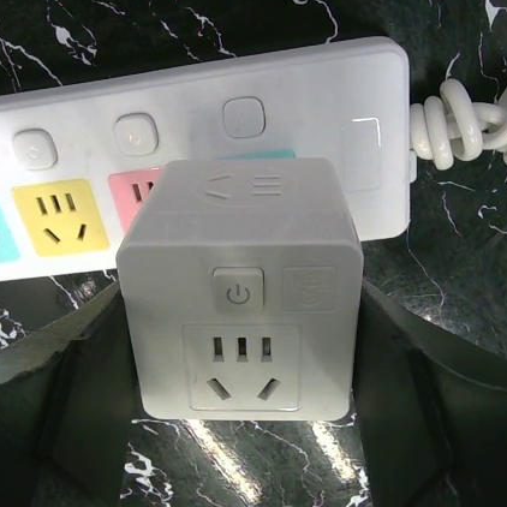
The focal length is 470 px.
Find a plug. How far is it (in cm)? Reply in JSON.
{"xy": [240, 254], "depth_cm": 11.0}
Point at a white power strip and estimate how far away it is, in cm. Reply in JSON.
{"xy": [24, 185], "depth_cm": 19.2}
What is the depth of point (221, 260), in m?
0.111
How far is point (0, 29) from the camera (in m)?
0.193
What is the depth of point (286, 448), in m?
0.305
